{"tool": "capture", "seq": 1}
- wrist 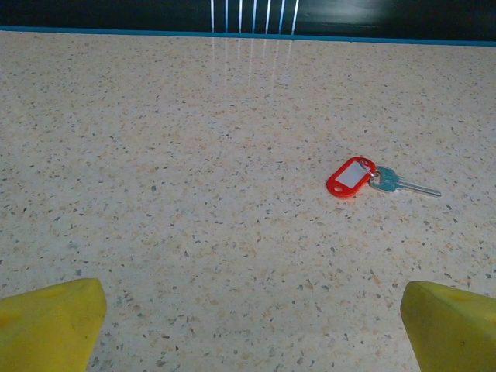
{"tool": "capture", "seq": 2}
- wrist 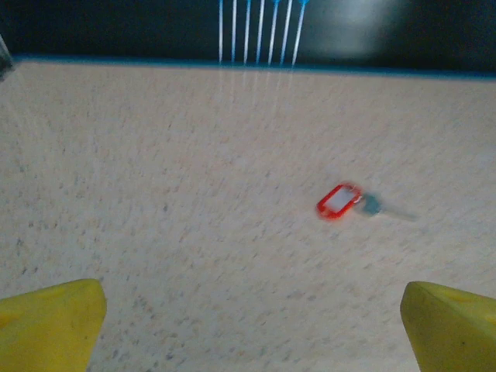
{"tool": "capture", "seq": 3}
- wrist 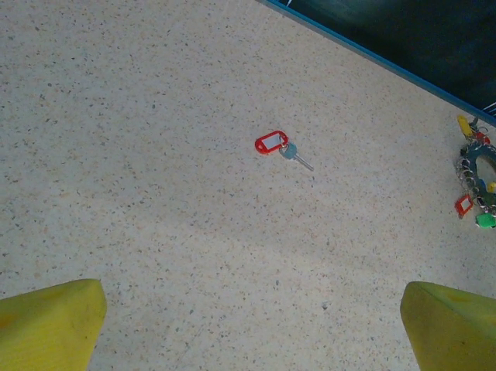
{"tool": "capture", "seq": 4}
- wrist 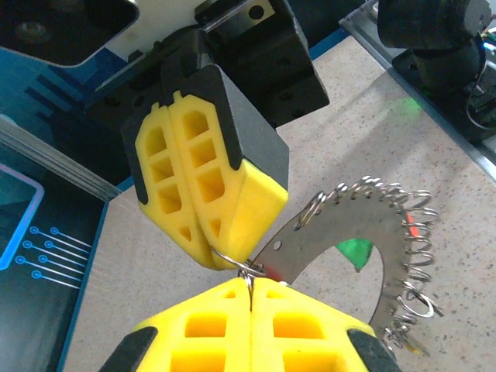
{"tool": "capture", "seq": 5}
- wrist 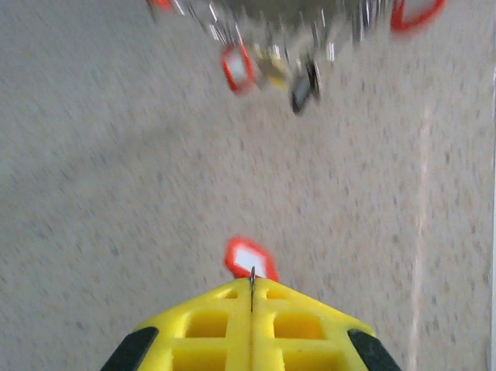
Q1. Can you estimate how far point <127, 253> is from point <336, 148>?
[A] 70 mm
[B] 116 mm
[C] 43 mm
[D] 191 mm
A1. D

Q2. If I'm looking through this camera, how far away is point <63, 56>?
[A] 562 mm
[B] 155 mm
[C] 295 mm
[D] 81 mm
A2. C

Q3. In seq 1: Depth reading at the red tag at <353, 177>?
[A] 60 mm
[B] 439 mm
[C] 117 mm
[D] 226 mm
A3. D

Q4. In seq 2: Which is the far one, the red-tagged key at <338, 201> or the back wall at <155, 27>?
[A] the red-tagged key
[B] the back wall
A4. B

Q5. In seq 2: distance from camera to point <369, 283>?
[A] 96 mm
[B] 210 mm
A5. B

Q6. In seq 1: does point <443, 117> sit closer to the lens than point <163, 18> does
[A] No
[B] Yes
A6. B

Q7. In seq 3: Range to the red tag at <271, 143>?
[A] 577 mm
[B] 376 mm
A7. B

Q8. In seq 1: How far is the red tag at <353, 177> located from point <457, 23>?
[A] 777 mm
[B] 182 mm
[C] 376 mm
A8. C

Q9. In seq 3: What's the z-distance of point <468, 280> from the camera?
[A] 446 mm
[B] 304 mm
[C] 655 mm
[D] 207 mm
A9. A

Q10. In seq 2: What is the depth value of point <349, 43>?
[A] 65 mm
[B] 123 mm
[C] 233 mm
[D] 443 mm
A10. D

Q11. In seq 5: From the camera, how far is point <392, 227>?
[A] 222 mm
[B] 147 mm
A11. A

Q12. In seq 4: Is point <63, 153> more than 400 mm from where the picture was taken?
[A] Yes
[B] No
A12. A

